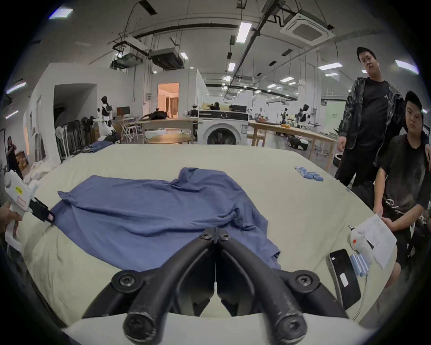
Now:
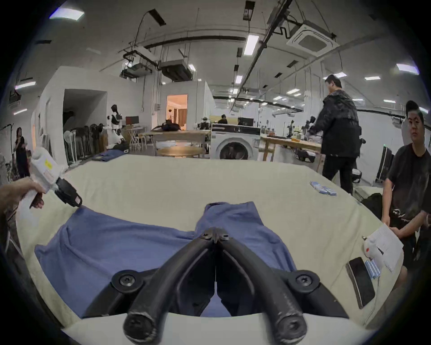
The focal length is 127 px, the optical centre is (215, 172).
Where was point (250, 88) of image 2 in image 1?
[243, 76]
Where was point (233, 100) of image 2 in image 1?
[226, 88]
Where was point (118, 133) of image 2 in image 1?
[109, 125]
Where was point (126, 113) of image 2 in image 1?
[116, 104]
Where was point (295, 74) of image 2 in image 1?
[289, 62]
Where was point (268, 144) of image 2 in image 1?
[256, 130]
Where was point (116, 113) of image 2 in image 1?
[106, 105]
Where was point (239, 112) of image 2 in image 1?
[233, 100]
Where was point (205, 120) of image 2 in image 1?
[194, 107]
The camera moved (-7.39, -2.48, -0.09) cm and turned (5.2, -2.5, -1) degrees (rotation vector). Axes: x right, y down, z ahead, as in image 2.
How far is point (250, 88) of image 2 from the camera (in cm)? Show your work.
Same point in image 1: (243, 76)
Lens distortion: too large to triangulate
Estimated depth: about 700.7 cm
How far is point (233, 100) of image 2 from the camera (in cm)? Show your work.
Same point in image 1: (226, 88)
Lens distortion: too large to triangulate
Estimated depth: about 727.6 cm
